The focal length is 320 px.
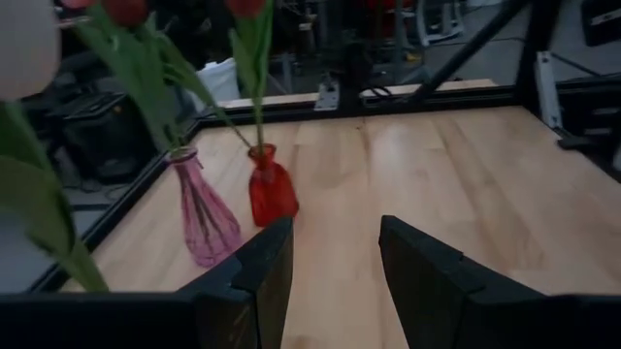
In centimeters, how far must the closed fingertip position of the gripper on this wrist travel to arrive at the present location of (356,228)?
31.5

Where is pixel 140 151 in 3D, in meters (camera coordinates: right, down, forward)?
(-1.265, -0.187, 2.290)

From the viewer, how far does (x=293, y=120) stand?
72.8 centimetres

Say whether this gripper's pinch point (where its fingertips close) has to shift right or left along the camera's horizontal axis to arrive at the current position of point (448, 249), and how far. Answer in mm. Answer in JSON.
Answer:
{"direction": "right", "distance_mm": 24}

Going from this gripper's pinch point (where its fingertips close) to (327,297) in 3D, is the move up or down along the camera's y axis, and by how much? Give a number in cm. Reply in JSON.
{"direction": "down", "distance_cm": 11.0}

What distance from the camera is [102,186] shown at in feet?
7.179

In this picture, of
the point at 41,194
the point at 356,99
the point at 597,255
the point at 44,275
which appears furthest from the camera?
the point at 356,99

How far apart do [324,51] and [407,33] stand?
2.457 m

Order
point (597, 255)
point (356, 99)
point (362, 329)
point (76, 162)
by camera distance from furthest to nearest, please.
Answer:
point (76, 162), point (356, 99), point (597, 255), point (362, 329)

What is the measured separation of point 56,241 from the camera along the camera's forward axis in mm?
129

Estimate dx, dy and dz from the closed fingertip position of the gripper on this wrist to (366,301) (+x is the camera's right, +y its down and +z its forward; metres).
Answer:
(0.046, 0.111, 0.218)

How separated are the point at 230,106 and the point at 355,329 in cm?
69.6

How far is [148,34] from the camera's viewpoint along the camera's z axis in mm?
289

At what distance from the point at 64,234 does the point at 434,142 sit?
0.558 meters

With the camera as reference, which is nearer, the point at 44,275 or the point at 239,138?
the point at 44,275

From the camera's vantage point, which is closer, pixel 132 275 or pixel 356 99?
pixel 132 275

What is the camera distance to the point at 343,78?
0.685 meters

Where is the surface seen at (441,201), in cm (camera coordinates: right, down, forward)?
(18.1, 3.4, 43.8)

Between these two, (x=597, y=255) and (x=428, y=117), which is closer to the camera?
(x=597, y=255)

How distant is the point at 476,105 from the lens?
0.667 m

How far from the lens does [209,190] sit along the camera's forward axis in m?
0.372

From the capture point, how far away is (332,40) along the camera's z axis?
0.610 meters

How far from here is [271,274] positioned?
6.9 centimetres

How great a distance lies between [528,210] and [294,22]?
17.37 inches

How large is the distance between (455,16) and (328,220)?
9.479ft

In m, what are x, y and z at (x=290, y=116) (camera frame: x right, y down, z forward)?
(-0.051, -0.140, 0.727)

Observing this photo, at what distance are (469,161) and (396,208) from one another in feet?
0.564
